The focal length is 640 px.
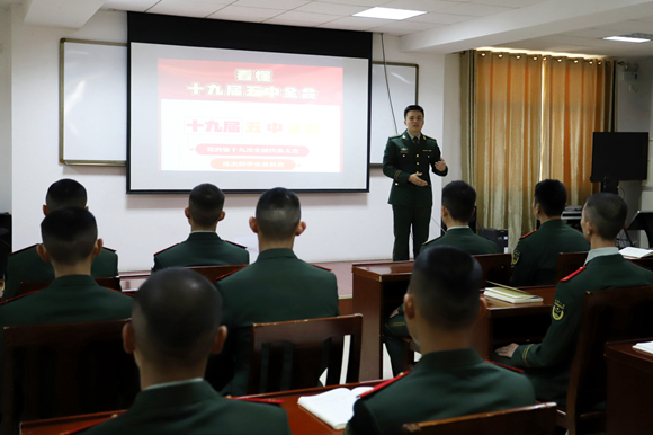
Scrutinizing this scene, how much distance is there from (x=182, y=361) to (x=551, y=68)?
8.80 m

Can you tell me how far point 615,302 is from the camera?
7.15ft

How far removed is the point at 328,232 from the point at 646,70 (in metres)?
5.56

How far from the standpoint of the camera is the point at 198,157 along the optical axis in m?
6.83

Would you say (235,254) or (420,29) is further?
(420,29)

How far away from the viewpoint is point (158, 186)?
262 inches

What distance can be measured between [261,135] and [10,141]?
2595mm

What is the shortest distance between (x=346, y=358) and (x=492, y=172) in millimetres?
5136

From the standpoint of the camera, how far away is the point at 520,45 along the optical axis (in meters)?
8.30

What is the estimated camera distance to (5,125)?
6.49m

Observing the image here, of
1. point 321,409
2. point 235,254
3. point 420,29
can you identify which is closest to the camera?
point 321,409

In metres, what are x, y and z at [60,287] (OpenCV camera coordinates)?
(-0.77, 0.20, 1.82)

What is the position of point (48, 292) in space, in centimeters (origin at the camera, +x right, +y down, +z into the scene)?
(-79, 21, 181)

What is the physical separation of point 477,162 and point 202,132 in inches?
145

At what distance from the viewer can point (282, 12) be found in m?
6.38

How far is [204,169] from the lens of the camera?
6866 millimetres

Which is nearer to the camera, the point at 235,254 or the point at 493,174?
the point at 235,254

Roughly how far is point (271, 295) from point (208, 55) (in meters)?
5.29

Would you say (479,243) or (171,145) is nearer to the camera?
(479,243)

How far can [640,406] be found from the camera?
201cm

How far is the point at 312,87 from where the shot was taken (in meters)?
7.26

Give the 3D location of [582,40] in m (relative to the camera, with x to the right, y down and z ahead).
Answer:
(3.16, -2.19, 7.87)

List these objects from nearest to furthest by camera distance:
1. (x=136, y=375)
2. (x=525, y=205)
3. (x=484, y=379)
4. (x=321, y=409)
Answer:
(x=484, y=379)
(x=321, y=409)
(x=136, y=375)
(x=525, y=205)
